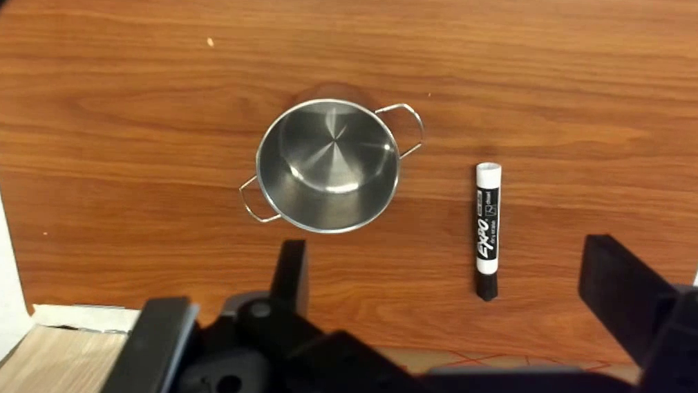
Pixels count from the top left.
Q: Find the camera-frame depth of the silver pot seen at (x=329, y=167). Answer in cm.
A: 41.2cm
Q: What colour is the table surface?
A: The table surface is a warm reddish brown with a wood grain.
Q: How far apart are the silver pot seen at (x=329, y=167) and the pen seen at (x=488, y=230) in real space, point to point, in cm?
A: 13.8cm
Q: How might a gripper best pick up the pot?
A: It could pinch the pot's rim or grab one of the thin side handles, keeping it level as it lifts.
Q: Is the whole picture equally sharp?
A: No, the nearby gripper parts look blurrier than the tabletop.
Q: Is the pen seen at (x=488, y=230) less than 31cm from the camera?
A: Nope
